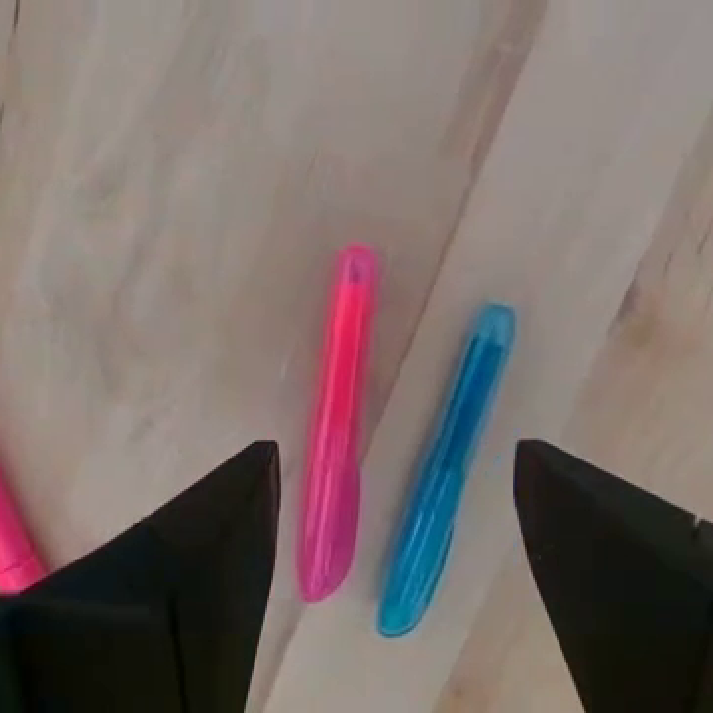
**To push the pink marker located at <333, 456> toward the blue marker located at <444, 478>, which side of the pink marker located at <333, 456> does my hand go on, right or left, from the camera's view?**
left

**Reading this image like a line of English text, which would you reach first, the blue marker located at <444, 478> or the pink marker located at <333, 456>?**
the pink marker

